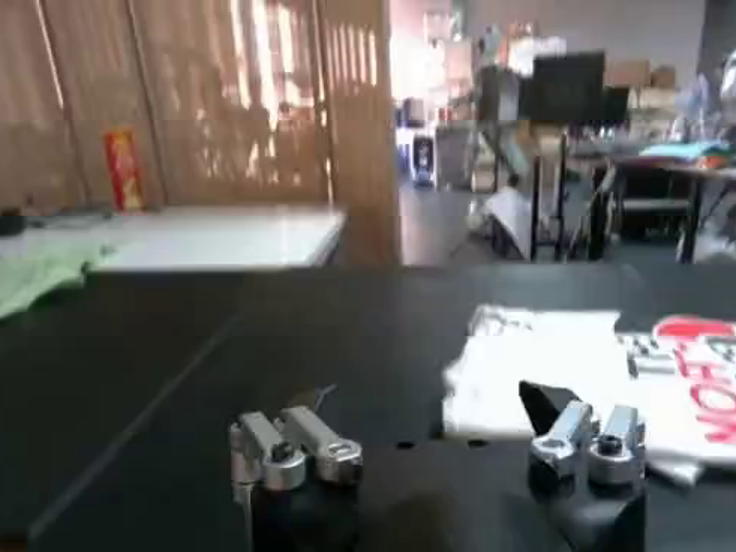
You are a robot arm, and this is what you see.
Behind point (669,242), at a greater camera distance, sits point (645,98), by 253.1 cm.
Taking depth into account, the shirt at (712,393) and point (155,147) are 148.8 cm apart.
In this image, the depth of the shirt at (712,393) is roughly 37.0 cm.
